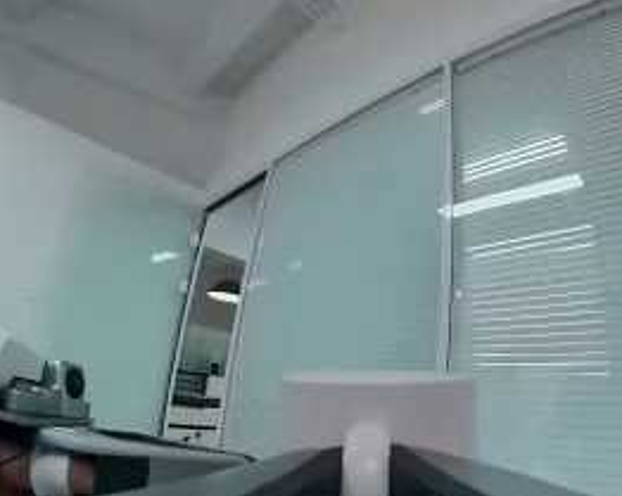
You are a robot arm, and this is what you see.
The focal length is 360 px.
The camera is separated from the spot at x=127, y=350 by 221 centimeters.
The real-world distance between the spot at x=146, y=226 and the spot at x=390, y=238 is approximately 192 centimeters.
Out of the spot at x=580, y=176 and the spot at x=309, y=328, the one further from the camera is the spot at x=309, y=328.
